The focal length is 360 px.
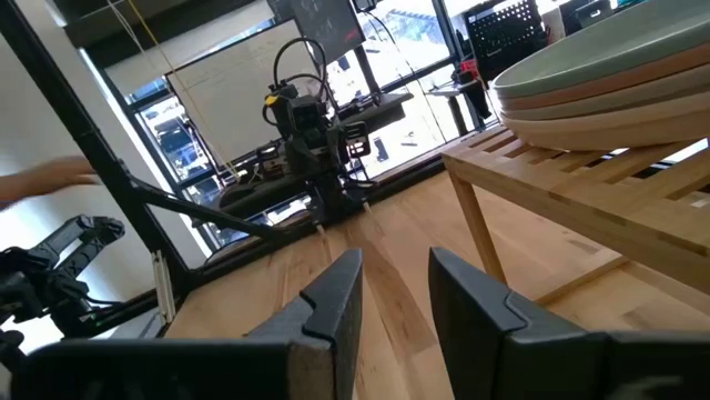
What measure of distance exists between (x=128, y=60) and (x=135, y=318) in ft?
11.408

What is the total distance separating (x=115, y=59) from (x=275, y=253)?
3.634 metres

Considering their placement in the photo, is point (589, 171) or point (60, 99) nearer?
point (589, 171)

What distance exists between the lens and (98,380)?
0.035 m

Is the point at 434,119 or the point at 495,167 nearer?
the point at 495,167

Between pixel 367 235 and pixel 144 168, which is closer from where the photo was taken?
pixel 367 235

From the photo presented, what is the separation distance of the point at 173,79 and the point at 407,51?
228.4 centimetres

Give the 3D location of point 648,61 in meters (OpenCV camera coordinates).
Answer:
(0.113, -0.055, 0.141)

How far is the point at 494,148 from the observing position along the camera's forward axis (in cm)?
25.5

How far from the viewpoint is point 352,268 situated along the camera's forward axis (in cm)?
8.7

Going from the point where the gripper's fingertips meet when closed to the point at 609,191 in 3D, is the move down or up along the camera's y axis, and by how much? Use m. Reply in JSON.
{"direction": "up", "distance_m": 0.022}

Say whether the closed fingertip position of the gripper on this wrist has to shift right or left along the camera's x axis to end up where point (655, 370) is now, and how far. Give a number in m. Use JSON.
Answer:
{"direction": "right", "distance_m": 0.019}

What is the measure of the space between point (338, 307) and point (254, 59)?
345.1cm

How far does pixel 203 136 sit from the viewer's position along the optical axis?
10.552 feet

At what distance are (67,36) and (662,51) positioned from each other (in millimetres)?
4262

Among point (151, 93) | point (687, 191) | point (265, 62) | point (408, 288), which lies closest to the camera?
point (687, 191)

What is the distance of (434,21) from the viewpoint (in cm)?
373.4

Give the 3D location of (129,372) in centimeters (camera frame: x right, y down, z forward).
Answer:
(-2.3, 1.7, 3.5)

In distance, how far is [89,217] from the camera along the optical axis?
0.912 m

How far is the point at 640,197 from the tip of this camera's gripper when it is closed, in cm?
9.7

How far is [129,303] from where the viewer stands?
793 millimetres

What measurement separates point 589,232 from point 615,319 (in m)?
0.195

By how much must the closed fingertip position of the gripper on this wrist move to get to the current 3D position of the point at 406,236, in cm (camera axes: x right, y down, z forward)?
(6.0, 3.8, 46.5)

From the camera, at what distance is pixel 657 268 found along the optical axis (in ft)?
0.393

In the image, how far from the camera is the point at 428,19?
12.212ft

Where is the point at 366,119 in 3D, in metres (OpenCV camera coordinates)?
(0.013, -0.243, 1.076)

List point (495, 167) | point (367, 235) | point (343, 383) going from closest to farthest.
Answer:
point (343, 383)
point (495, 167)
point (367, 235)
